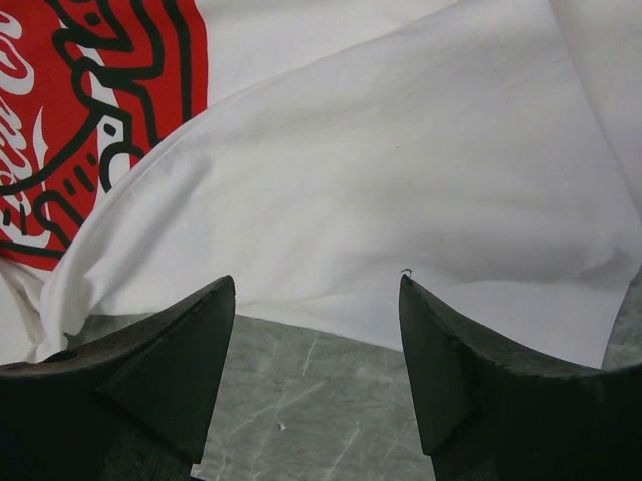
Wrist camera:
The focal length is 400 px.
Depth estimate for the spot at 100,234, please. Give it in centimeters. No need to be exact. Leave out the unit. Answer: 24
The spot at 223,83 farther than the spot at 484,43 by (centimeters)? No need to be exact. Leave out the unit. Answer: 4
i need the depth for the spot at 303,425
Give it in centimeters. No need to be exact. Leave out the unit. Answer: 27
